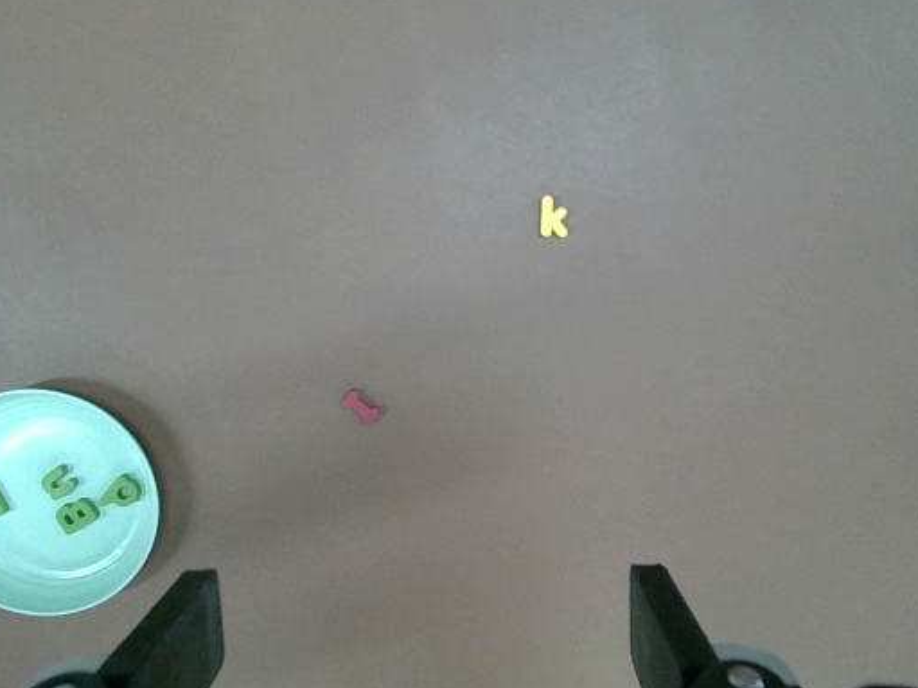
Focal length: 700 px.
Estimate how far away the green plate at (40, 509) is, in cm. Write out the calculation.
Actual size ≈ 19.8 cm
Opposite edges: (39, 390), (39, 615)
Size in pixels = 615 − 390 = 225 px
Distance from the camera = focal length × actual size / size in pixels = 700 × 19.8 / 225 = 61.6 cm
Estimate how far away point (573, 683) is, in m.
0.640
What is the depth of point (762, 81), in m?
0.572
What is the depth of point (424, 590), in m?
0.624
